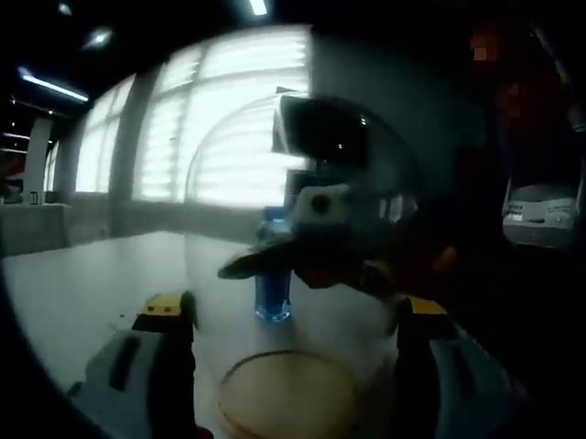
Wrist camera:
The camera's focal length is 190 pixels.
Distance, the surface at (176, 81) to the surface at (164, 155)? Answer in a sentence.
It comes to 0.91 m.
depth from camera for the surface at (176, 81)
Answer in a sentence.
It's about 1.44 m away.
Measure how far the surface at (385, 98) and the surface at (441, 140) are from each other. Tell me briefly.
Just about 0.53 m.
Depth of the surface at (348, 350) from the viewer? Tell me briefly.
Looks like 0.24 m.
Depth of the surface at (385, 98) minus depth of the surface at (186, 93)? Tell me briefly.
Close to -0.26 m.
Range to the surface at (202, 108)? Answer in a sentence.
I'd say 1.41 m.
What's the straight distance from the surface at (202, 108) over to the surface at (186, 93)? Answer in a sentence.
I get 0.36 m.
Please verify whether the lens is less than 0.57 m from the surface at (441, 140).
no
